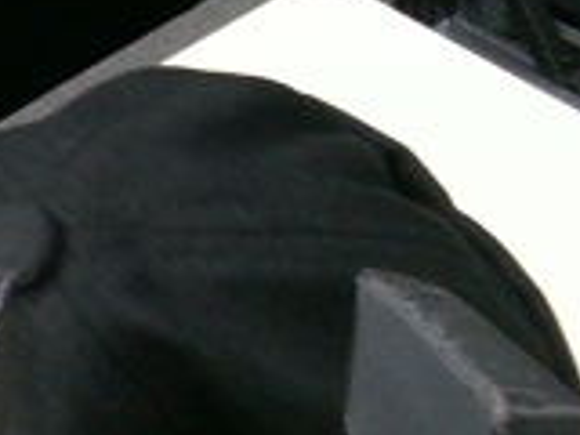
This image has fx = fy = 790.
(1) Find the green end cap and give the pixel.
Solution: not in view
(2) Tell me if the cap near column 190, row 215 is nearer to the camera than 0.1 m. True or false?
Solution: false
